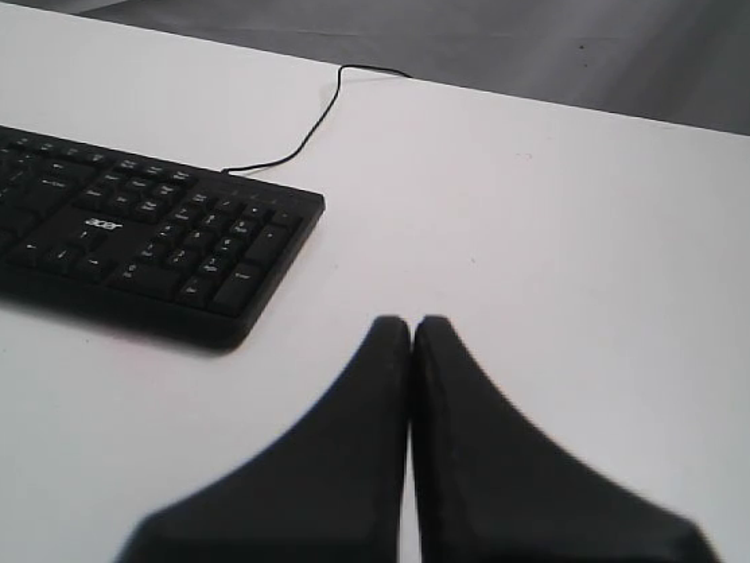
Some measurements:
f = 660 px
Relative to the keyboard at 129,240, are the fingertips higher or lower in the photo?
lower
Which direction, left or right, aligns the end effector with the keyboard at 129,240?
left
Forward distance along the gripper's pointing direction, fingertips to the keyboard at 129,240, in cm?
25.8
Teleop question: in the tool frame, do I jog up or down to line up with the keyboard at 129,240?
down
